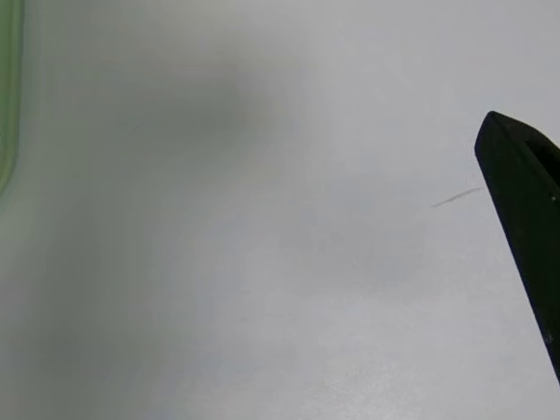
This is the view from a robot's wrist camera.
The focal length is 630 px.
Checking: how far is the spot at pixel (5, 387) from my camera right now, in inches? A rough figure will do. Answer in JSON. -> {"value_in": 11}
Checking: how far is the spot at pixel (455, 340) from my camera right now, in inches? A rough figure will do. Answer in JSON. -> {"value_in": 12}
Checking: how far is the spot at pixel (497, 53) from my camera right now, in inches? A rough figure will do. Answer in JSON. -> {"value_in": 12}
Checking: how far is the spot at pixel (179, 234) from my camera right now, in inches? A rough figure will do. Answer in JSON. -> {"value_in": 11}
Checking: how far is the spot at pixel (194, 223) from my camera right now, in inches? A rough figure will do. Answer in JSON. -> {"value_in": 11}
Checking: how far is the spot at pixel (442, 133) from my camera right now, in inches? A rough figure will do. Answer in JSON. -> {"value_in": 12}
